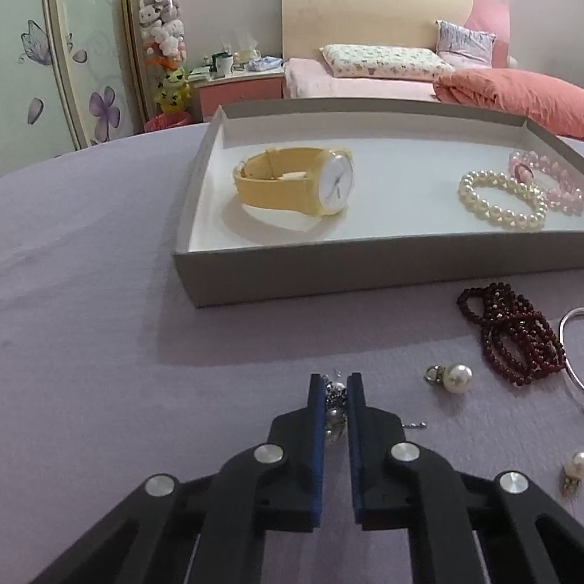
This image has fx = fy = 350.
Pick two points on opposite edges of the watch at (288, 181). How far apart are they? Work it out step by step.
Real span ~ 7.2 cm
Opposite edges: (234, 181), (353, 181)
Span in pixels = 353 - 234 = 119 px
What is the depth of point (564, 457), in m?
0.12
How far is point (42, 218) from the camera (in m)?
0.22
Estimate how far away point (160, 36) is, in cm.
127.7
